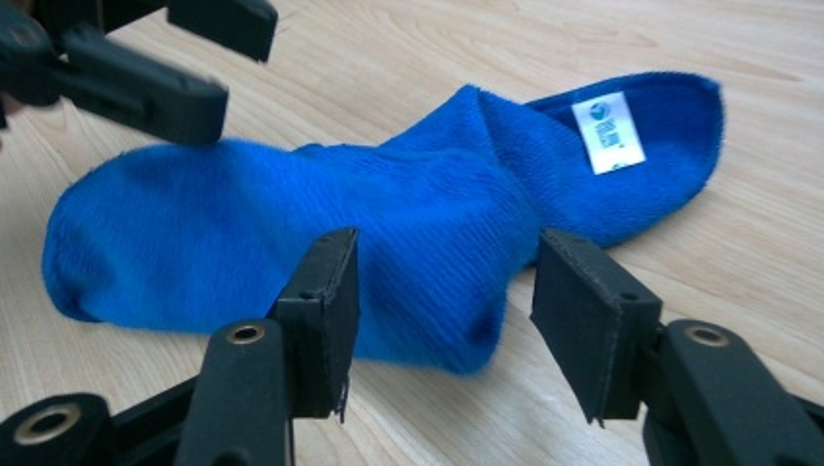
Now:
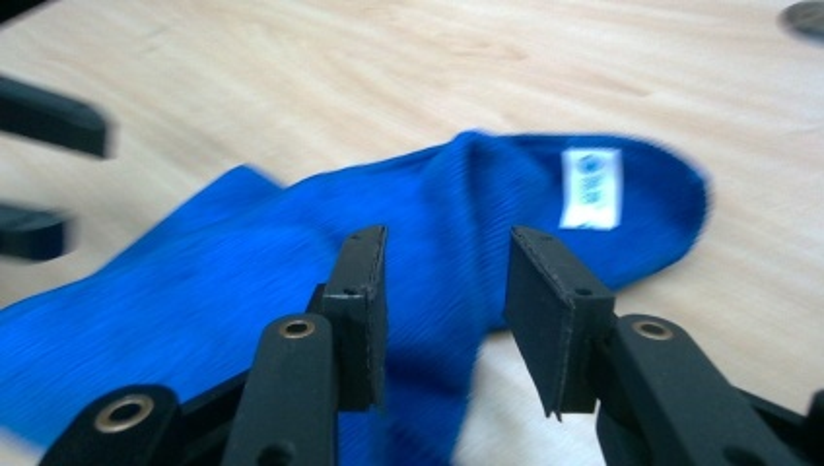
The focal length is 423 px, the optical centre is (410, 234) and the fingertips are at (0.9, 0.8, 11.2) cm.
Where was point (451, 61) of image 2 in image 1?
[580, 46]
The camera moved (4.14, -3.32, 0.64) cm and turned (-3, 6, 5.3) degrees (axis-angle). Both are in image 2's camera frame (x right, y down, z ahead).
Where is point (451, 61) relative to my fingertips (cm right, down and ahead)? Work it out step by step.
Same point in image 1: (580, 46)
Lens distortion: small
With the camera's turn undone = (580, 46) rotated by (3, -6, -5.3) degrees = (515, 13)
Parallax in x = 515 − 451 = 64 px
Pixels from centre = 515 − 410 = 105 px
Depth = (focal length × move right − pixels from centre × move ahead) ÷ parallax = (423 × 4.14 − 105 × 0.64) ÷ 64 = (1751.22 − 67.2) ÷ 64 = 1684.02 ÷ 64 = 26.3 cm
Right of the camera = (x − centre x) × depth ÷ focal length = (451 − 410) × 26.3 ÷ 423 = 2.5 cm
Down from the camera = (y − centre y) × depth ÷ focal length = (61 − 234) × 26.3 ÷ 423 = -10.8 cm
Offset = (right, down, depth) − fingertips = (2.5, -10.8, 26.3) − (0.9, 0.8, 11.2) = (1.6, -11.6, 15.1) cm
Between the fingers? no
